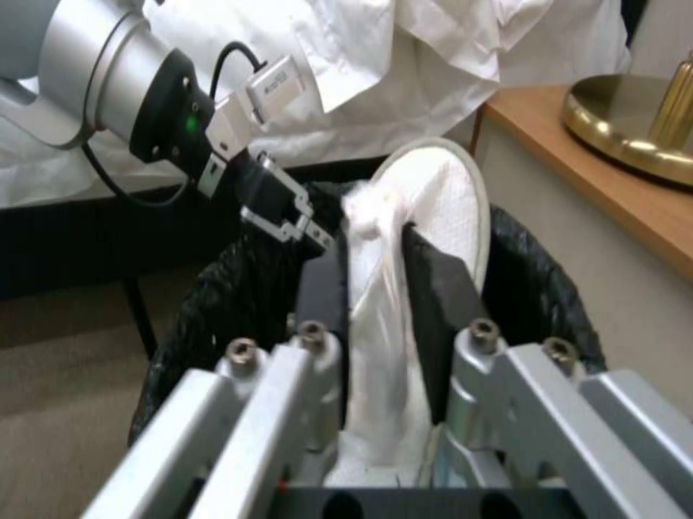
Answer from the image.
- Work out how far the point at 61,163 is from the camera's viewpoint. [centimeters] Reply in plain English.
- From the viewpoint of this photo, the point at 61,163 is 45.2 cm away.
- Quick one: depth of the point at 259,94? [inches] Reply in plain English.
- Measured from the camera, the point at 259,94 is 10.6 in away.
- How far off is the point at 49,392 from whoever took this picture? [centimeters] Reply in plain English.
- Measured from the camera, the point at 49,392 is 68.2 cm away.
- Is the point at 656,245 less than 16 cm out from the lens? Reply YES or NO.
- NO.
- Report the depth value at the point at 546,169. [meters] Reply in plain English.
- Along the camera's viewing axis, the point at 546,169 is 0.425 m out.
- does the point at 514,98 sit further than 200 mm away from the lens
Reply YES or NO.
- YES.
